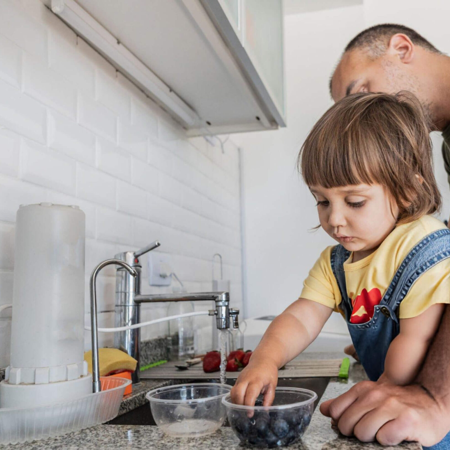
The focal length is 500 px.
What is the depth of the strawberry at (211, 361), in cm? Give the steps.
Endpoints: (211, 350), (211, 372)
Real size ~ 6.0 cm
Apparent size = 372 - 350 = 22 px
Depth = focal length * real size / apparent size = 500 * 6.0 / 22 = 136.4 cm
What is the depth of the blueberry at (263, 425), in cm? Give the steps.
Endpoints: (261, 411), (261, 439)
Real size ~ 3.7 cm
Apparent size = 439 - 411 = 28 px
Depth = focal length * real size / apparent size = 500 * 3.7 / 28 = 66.1 cm
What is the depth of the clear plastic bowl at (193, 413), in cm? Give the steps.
Endpoints: (145, 396), (229, 391)
Real size ~ 12.8 cm
Apparent size = sqrt((229 - 145)**2 + (396 - 391)**2) = 84 px
Depth = focal length * real size / apparent size = 500 * 12.8 / 84 = 76.2 cm
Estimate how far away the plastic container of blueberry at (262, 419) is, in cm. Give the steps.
Endpoints: (226, 412), (317, 398)
Real size ~ 12.4 cm
Apparent size = sqrt((317 - 226)**2 + (412 - 398)**2) = 92 px
Depth = focal length * real size / apparent size = 500 * 12.4 / 92 = 67.4 cm
